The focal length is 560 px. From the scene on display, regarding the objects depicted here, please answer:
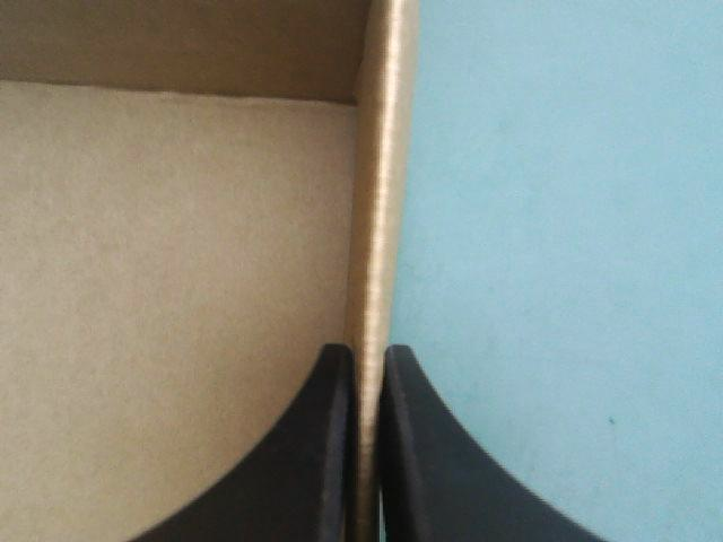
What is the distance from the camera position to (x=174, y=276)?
0.570 feet

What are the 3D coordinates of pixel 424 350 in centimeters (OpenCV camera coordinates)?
(2.2, 3.6, 18.9)

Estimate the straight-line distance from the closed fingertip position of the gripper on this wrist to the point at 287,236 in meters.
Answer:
0.066

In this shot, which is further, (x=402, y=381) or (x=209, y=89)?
(x=209, y=89)

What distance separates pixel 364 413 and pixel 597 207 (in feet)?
0.443

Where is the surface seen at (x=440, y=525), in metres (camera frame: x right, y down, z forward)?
(0.009, 0.031, 0.062)

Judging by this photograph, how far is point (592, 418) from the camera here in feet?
0.609

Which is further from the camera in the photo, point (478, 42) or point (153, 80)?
point (478, 42)

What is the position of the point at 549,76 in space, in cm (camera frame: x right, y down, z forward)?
(6.9, -6.2, 20.5)

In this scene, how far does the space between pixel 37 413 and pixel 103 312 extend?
39mm

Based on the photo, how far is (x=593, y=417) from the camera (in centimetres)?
18.6

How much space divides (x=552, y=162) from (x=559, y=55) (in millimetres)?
41

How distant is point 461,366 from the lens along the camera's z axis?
18.9 cm

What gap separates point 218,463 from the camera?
0.178m

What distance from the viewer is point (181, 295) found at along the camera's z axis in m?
0.174

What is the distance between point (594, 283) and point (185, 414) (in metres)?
0.142

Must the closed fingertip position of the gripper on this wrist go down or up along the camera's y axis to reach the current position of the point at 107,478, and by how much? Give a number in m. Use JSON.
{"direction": "down", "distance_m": 0.041}

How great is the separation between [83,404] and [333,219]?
97 mm

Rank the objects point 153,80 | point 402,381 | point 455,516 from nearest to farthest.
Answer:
1. point 455,516
2. point 402,381
3. point 153,80

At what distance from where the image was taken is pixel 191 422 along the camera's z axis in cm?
17.6

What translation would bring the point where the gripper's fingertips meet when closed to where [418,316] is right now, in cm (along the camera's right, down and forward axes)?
(1.9, -0.7, 6.9)

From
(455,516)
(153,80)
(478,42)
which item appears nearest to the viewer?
(455,516)

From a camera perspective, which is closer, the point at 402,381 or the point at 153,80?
the point at 402,381

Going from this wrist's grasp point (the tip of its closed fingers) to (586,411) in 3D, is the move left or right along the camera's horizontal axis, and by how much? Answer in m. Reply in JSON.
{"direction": "right", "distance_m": 0.074}

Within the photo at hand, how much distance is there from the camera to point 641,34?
0.207 metres

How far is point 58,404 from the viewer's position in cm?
17.6
